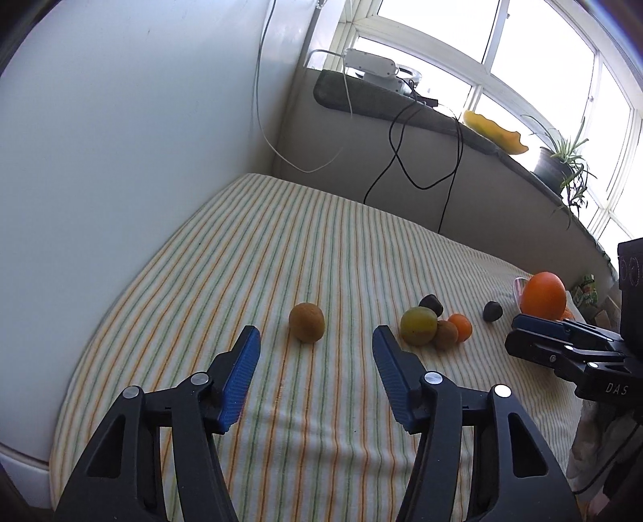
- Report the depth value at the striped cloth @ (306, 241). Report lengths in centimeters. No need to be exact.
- 26 centimeters
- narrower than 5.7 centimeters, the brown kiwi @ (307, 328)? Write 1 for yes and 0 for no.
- 1
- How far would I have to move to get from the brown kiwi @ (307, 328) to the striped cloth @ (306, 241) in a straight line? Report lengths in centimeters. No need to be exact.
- 12 centimeters
